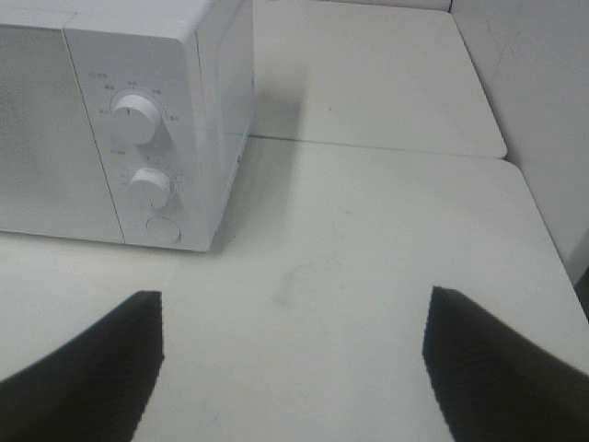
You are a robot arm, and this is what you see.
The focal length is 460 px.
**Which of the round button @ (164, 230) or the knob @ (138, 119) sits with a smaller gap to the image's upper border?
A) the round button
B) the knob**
B)

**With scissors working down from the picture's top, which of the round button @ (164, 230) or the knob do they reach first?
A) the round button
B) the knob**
B)

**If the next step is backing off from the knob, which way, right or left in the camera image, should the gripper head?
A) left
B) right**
B)

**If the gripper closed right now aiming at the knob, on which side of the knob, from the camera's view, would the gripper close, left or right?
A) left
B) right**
B)

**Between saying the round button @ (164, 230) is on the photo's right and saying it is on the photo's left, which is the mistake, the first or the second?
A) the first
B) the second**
A)

